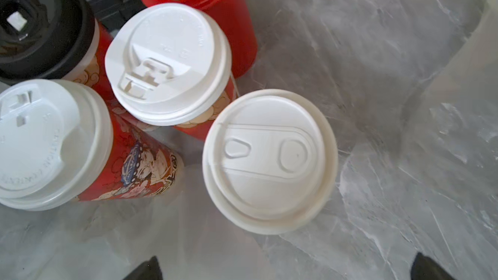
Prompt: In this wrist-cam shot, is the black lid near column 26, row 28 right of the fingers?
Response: no

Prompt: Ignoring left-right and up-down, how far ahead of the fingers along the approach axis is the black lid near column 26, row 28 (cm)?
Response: Around 13.9 cm to go.

